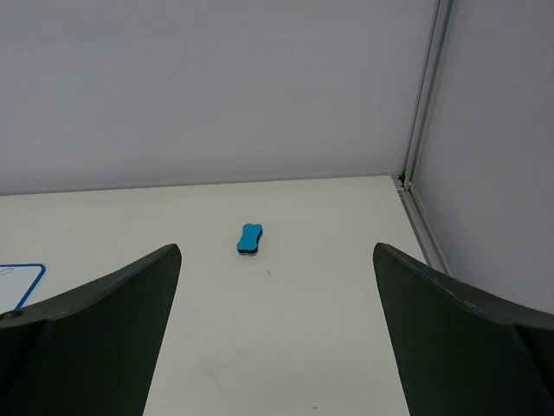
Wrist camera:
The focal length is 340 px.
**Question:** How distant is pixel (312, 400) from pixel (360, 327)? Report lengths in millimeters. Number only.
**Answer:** 136

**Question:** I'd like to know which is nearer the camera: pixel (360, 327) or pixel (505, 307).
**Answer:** pixel (505, 307)

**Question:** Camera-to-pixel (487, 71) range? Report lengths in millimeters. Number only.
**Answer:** 519

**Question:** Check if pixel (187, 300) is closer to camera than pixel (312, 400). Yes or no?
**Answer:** No

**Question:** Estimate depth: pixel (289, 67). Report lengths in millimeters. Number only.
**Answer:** 694

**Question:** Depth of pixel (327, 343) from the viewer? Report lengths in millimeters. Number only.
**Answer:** 514

